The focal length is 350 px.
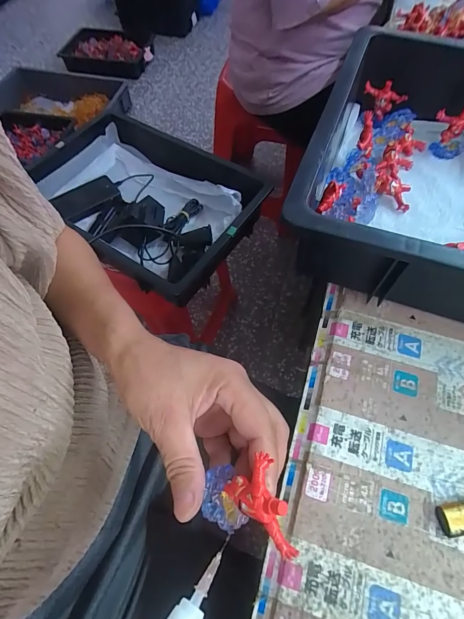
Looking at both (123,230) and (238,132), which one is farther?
(238,132)

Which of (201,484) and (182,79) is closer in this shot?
(201,484)

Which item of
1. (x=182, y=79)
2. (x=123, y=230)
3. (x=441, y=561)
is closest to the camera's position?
(x=441, y=561)

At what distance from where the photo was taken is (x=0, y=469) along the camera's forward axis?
0.678 ft

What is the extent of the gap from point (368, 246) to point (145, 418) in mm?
194

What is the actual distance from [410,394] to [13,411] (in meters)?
0.291

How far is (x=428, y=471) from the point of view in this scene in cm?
26.5

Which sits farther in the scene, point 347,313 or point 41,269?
point 347,313

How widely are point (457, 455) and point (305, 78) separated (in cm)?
80.6

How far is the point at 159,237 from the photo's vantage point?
68.2cm

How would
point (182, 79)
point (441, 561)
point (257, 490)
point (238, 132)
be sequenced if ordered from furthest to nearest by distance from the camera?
point (182, 79)
point (238, 132)
point (441, 561)
point (257, 490)

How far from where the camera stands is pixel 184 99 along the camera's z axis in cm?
178.8

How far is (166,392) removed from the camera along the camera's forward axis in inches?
8.47

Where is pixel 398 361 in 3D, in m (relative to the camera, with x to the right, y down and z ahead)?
(0.146, 0.045, 0.306)

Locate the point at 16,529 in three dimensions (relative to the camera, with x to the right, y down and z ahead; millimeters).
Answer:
(-151, 155, 244)

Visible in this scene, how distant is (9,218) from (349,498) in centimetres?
29.4

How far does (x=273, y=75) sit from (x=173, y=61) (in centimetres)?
158.9

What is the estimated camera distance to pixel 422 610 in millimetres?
226

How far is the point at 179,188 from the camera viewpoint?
0.767 m

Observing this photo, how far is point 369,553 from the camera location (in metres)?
0.241

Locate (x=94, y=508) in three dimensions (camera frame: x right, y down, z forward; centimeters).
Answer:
(-12.0, 17.4, 30.4)

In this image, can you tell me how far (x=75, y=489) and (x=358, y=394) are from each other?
24.3 centimetres

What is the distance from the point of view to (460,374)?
0.982 ft
